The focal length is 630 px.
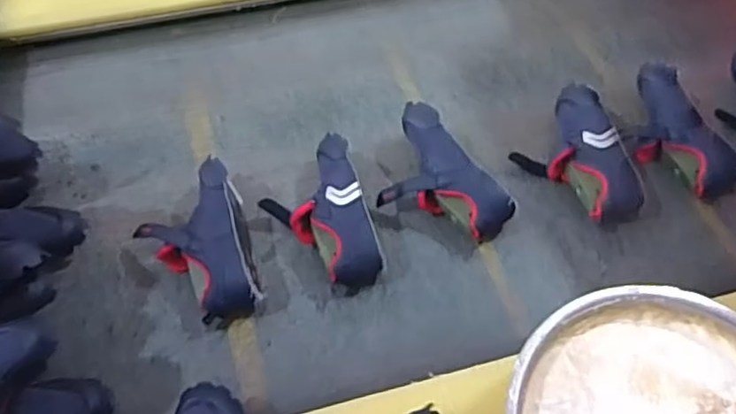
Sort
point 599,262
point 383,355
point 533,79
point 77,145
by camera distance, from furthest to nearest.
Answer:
point 533,79 → point 77,145 → point 599,262 → point 383,355

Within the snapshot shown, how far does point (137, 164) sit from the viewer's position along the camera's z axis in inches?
38.60

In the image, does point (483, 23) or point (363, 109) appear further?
point (483, 23)

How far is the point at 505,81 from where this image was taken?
3.697ft

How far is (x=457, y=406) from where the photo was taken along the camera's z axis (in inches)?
28.66

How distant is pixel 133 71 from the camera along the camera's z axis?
112.2cm

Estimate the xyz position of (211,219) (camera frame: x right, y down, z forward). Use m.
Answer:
(-0.212, 0.017, 0.860)

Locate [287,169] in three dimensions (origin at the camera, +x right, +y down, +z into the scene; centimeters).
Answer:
(-12.6, -5.9, 98.8)

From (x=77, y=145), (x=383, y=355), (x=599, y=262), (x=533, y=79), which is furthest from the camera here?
(x=533, y=79)

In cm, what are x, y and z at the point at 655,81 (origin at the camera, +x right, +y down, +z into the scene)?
(46.4, -20.2, 102.3)

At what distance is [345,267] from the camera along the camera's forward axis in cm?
82.9

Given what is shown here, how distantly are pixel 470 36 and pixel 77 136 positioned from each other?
710 millimetres

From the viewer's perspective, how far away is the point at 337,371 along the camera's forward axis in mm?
804

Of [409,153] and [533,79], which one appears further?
[533,79]

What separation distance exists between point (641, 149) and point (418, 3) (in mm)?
508

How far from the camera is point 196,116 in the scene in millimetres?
1044

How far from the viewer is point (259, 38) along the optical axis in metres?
1.157

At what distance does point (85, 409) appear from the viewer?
28.38 inches

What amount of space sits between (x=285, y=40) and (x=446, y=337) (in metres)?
0.625

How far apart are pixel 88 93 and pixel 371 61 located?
48.9 cm

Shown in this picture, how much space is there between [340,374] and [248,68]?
0.578 m

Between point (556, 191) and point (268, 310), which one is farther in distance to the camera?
point (556, 191)

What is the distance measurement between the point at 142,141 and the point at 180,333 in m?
0.342
